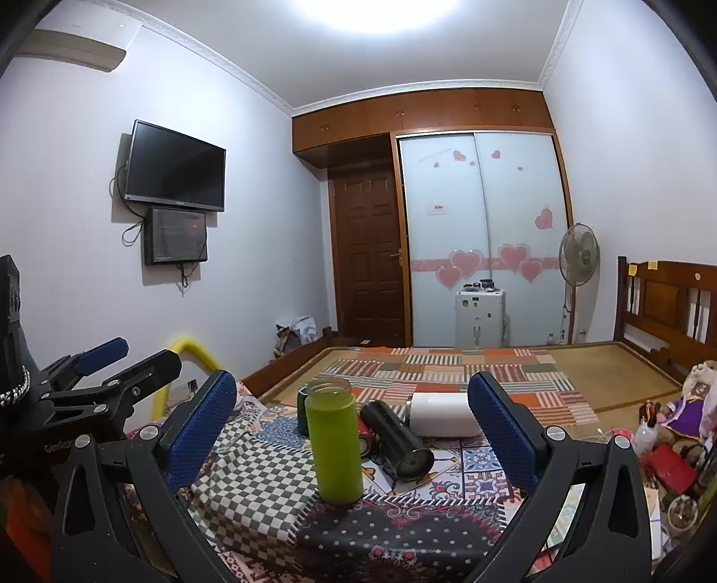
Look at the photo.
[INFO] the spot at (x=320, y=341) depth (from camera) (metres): 1.65
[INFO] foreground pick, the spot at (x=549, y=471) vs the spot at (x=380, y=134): spot at (x=549, y=471)
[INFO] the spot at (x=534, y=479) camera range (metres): 0.06
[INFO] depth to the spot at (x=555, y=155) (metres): 1.68
